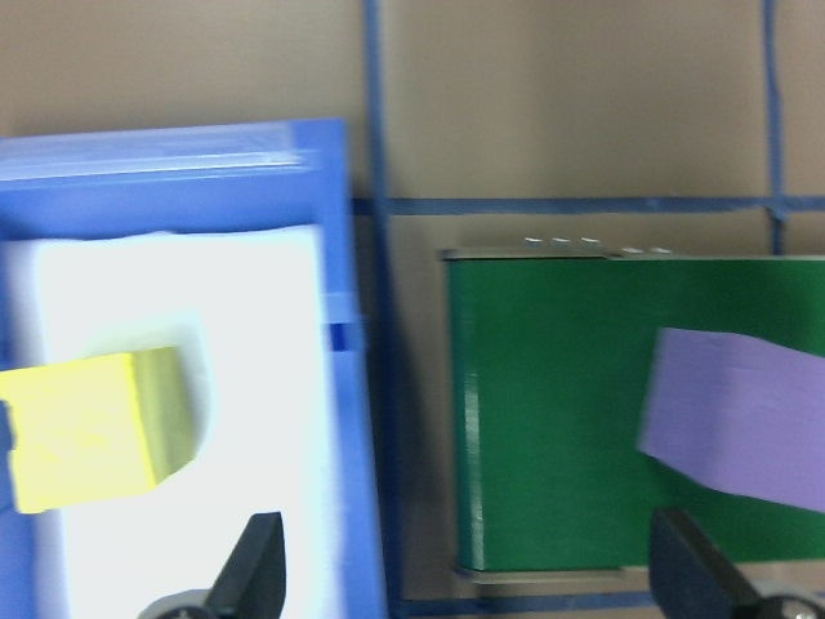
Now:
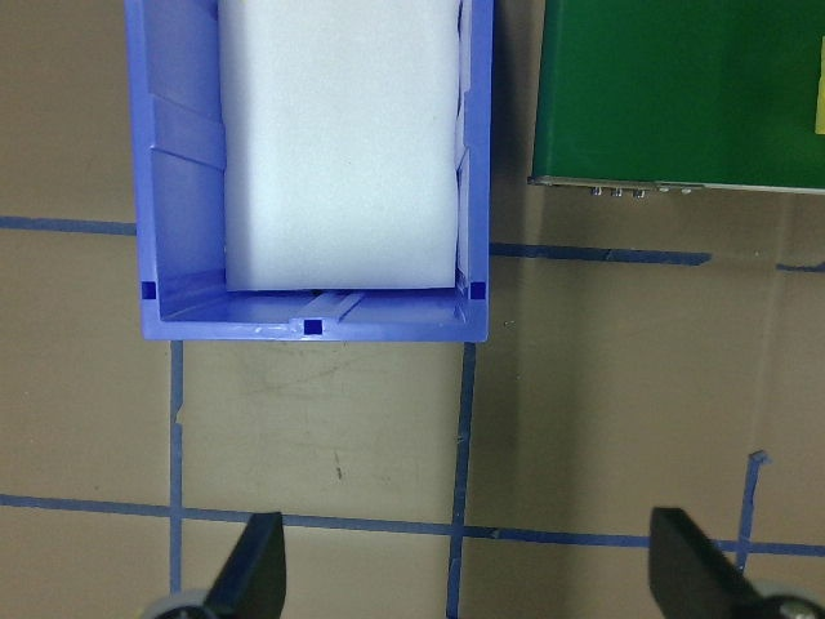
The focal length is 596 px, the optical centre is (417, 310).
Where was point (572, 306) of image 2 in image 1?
out of view
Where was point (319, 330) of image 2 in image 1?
out of view
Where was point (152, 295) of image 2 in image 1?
out of view
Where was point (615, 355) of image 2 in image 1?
out of view
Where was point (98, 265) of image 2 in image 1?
out of view
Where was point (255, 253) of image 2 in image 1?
out of view
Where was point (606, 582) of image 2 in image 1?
out of view
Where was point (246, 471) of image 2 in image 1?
out of view
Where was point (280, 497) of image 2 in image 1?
out of view
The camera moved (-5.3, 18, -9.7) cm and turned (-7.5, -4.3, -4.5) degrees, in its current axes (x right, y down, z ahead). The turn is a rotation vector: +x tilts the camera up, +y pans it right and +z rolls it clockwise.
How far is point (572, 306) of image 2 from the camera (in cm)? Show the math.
Same point in image 1: out of view, so can't triangulate
Depth ≈ 48.0 cm
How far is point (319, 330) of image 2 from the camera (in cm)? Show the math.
Same point in image 1: out of view, so can't triangulate
Depth ≈ 35.1 cm
